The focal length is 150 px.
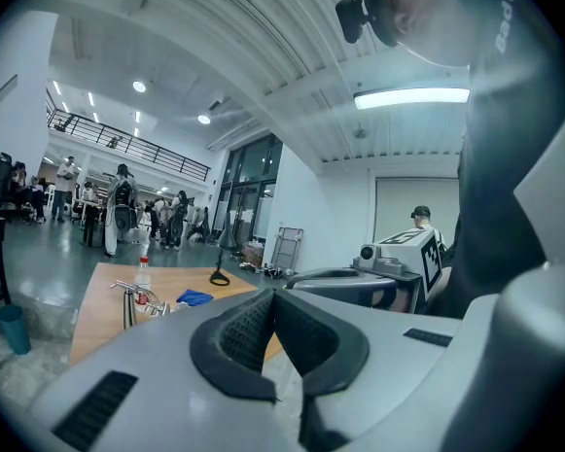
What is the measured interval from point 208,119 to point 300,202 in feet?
14.883

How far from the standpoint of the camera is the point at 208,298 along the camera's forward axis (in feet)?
2.199

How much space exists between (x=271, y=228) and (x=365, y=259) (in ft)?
11.216

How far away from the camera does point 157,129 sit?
3.672m

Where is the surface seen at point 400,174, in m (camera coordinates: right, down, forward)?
(2.217, -0.935, 2.275)

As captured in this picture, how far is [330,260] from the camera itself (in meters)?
2.765

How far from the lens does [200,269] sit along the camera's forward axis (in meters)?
1.104

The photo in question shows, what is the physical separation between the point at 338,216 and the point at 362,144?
1.399 metres

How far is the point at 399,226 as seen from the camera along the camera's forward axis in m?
2.310

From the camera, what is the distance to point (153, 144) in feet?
12.289

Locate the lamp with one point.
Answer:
(128, 299)

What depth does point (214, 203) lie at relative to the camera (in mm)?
5450

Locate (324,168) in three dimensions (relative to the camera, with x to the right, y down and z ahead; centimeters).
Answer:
(93.4, -126.0, 306.3)

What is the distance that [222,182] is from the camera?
5634mm

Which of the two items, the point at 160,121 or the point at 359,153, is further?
the point at 160,121

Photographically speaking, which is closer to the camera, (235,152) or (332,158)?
(332,158)

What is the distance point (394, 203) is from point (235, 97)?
9.993 feet

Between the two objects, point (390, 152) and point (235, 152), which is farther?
point (235, 152)
